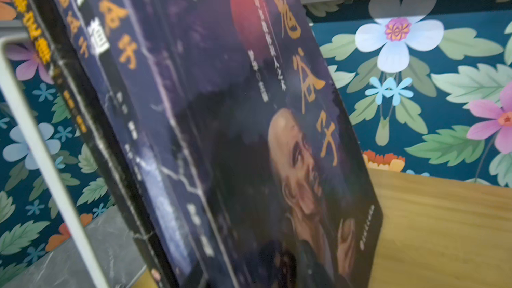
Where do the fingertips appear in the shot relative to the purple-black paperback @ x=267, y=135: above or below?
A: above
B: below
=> B
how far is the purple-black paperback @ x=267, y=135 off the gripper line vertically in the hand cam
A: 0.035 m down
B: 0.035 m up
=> B
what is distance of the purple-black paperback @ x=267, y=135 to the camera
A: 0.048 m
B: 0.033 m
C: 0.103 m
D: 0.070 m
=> C
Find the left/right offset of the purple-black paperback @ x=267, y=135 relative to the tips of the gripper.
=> 0.007 m to the right
